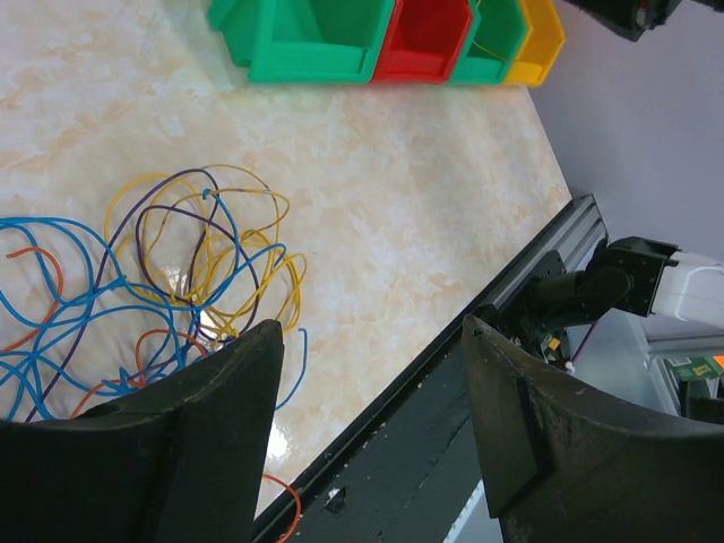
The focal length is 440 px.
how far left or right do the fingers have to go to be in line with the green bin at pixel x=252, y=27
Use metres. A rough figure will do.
left by 0.08 metres
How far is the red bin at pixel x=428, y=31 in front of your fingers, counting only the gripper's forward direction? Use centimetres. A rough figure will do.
40 centimetres
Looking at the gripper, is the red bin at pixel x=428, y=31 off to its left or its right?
right
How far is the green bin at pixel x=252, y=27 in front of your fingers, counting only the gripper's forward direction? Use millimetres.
234 millimetres
